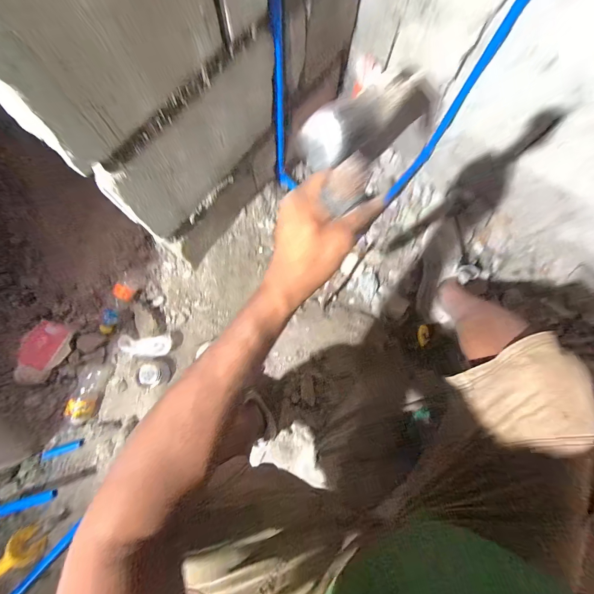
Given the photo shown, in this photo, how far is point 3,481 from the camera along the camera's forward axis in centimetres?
67.7

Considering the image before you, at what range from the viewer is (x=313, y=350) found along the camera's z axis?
79.7 cm

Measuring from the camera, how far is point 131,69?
0.335 metres

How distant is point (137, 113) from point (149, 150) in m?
0.055

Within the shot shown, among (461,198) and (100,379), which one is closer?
(100,379)

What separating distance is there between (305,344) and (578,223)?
88.2 cm

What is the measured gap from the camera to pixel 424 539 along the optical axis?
1.311 ft

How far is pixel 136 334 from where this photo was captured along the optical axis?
79.0cm

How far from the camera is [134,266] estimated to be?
811 millimetres

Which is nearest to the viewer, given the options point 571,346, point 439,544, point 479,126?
point 439,544

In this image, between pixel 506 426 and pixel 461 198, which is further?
pixel 461 198

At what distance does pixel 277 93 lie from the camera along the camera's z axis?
600 millimetres

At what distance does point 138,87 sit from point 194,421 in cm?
40.3

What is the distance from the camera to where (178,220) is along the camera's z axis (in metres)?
0.574

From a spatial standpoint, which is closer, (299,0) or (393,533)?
(393,533)

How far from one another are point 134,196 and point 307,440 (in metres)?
0.670

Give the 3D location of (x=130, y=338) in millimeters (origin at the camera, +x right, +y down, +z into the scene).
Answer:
(-461, 114, 783)

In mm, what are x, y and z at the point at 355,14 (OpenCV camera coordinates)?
(136, -656, 659)

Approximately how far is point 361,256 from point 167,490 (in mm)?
766

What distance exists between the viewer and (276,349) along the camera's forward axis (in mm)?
815

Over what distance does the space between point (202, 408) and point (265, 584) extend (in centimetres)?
24.3

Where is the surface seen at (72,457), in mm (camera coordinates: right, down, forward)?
(-580, 414, 732)

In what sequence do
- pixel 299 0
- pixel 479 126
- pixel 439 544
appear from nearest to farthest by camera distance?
pixel 439 544, pixel 299 0, pixel 479 126
